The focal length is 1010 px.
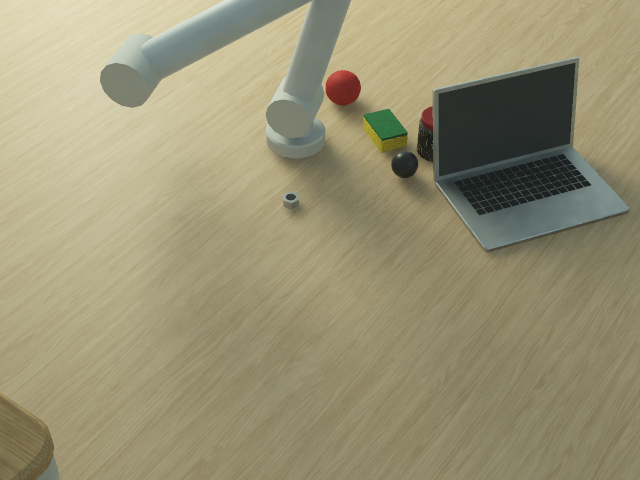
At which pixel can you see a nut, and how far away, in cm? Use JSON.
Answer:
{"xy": [290, 200], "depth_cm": 203.6}

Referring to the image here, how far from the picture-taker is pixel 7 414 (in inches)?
43.13

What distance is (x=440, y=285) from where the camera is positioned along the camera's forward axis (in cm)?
189.0

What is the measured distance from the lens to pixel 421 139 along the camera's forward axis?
2135mm

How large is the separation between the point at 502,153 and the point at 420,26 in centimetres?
58.1

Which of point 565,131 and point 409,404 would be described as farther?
point 565,131

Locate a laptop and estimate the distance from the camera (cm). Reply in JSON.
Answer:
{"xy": [516, 157], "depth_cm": 214.3}

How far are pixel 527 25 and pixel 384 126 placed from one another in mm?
624

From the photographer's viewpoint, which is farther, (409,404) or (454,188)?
(454,188)

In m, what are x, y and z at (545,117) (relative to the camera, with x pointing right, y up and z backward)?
(0.475, 0.258, -2.120)

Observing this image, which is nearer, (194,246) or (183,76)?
(194,246)

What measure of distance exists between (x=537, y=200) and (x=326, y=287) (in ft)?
1.619

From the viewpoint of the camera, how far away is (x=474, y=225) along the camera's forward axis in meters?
1.995

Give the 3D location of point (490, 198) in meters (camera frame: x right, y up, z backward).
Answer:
(0.348, 0.085, -2.056)

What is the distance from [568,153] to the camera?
216.7cm

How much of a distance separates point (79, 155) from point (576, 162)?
1.062 meters

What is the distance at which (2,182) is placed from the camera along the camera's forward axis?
6.866 feet

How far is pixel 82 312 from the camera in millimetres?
1829

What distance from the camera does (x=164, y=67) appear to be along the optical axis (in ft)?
6.178
